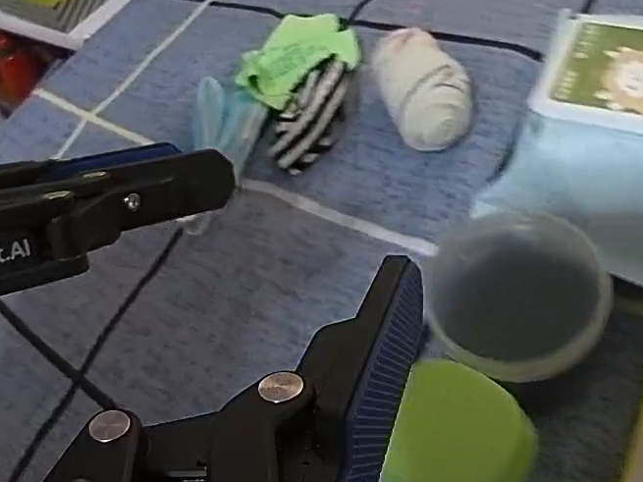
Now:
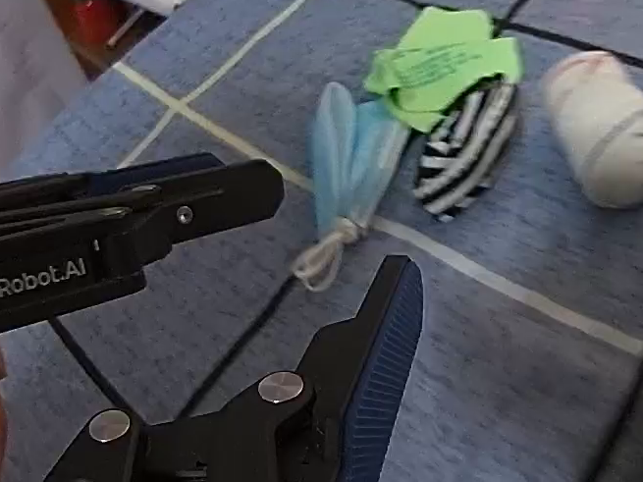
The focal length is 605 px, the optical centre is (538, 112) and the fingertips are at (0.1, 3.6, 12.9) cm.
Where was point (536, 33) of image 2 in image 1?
[375, 26]
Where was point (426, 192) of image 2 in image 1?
[276, 151]
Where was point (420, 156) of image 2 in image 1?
[274, 126]
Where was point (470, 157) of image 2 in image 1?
[307, 118]
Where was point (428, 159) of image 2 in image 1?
[277, 126]
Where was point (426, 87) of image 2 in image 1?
[283, 76]
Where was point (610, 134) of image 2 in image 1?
[415, 87]
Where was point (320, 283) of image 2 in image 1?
[196, 229]
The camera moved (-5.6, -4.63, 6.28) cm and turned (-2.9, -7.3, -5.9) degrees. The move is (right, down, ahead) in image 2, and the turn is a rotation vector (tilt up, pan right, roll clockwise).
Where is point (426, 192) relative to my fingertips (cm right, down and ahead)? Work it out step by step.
In image 1: (276, 151)
Lens distortion: significant, but it mostly cancels in the depth
With the camera's turn undone = (276, 151) rotated by (2.9, 7.3, 5.9) degrees = (362, 97)
Disparity in y = 97 - 192 = -95 px
Pixels from centre = 97 - 112 = -15 px
Depth = (focal length * move down - pixels from centre * move ahead) / disparity = (605 * (-4.63) - (-15) * 6.28) / (-95) = (-2801.15 - (-94.2)) / (-95) = -2706.95 / (-95) = 28.5 cm
Right of the camera = (x - centre x) * depth / focal length = (426 - 538) * 28.5 / 605 = -5.3 cm
Down from the camera = (y - centre y) * depth / focal length = (192 - 112) * 28.5 / 605 = 3.8 cm
Offset = (right, down, depth) - fingertips = (-5.3, 3.8, 28.5) - (0.1, 3.6, 12.9) = (-5.4, 0.2, 15.6) cm
Is that point where the fingertips would close? no
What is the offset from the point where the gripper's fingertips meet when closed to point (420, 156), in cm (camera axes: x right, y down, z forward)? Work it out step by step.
In image 1: (274, 126)
Lens distortion: significant, but it mostly cancels in the depth
With the camera's turn undone = (274, 126) rotated by (2.9, 7.3, 5.9) degrees = (363, 73)
Disparity in y = 73 - 156 = -83 px
Pixels from centre = 73 - 112 = -39 px
Depth = (focal length * move down - pixels from centre * move ahead) / disparity = (605 * (-4.63) - (-39) * 6.28) / (-83) = (-2801.15 - (-244.92)) / (-83) = -2556.23 / (-83) = 30.8 cm
Right of the camera = (x - centre x) * depth / focal length = (420 - 538) * 30.8 / 605 = -6.0 cm
Down from the camera = (y - centre y) * depth / focal length = (156 - 112) * 30.8 / 605 = 2.2 cm
Offset = (right, down, depth) - fingertips = (-6.0, 2.2, 30.8) - (0.1, 3.6, 12.9) = (-6.1, -1.4, 17.9) cm
Is that point where the fingertips would close? no
